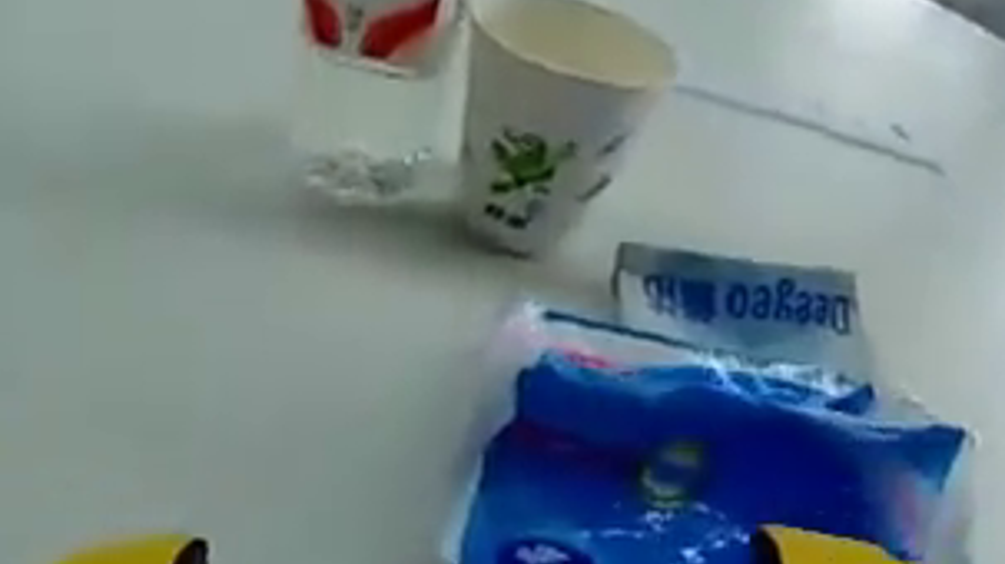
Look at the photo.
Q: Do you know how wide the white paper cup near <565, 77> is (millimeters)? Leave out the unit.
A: 55
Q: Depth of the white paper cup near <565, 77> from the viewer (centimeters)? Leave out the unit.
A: 20.3
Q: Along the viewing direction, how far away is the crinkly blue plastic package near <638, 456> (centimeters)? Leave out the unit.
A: 15.7
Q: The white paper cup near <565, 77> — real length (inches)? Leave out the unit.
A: 3.5
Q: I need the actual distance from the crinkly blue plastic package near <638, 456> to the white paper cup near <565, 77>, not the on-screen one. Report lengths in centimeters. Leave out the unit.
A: 10.9
